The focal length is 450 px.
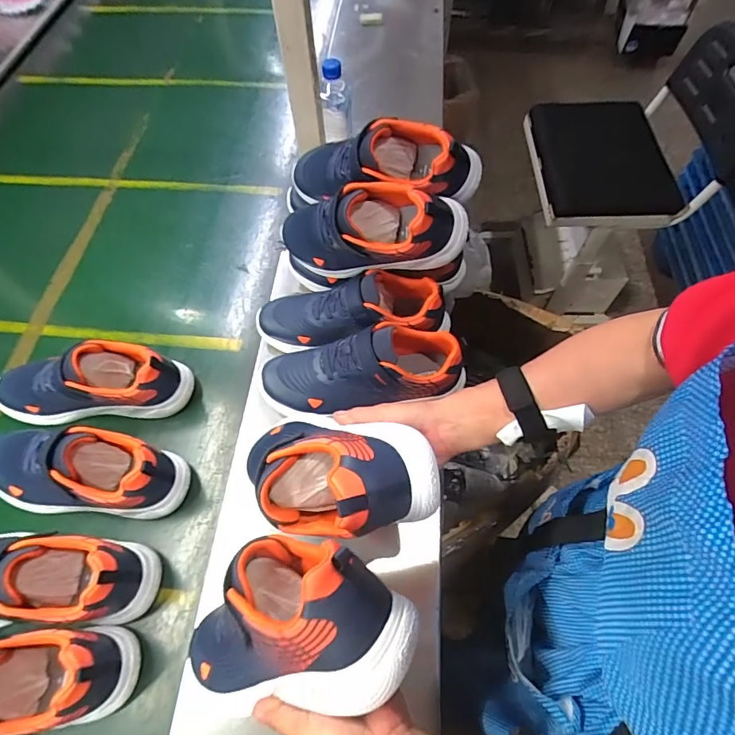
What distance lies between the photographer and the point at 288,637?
300 millimetres

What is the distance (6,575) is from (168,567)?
16.1 cm

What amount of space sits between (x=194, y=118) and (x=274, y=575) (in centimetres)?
89.4

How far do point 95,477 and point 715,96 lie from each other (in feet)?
4.630

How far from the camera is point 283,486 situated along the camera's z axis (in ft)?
1.297

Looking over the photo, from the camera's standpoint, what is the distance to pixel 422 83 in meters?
1.021

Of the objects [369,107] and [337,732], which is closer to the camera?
[337,732]

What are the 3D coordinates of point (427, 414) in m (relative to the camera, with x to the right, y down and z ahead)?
(0.056, 0.044, 0.420)

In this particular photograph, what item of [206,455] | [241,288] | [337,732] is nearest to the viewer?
[337,732]

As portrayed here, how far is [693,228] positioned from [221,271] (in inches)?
50.69

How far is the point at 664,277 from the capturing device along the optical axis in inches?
60.15

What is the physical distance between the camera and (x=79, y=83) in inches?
38.08

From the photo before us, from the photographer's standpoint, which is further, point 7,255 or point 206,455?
point 7,255

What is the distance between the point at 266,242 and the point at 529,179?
132.8 cm

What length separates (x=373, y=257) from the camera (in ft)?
1.792

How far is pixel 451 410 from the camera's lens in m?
0.414

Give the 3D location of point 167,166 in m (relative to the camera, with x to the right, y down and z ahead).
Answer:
(-0.388, -0.389, 0.865)

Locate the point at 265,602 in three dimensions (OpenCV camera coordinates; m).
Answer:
(-0.080, 0.184, 0.348)

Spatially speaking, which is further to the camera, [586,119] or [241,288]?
[586,119]

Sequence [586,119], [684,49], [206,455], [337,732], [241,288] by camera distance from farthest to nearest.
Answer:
[684,49], [586,119], [241,288], [206,455], [337,732]

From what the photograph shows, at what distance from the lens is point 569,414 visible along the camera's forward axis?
379mm

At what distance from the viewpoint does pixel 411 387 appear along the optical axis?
54.6 centimetres

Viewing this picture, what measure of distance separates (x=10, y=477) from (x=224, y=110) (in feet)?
2.517
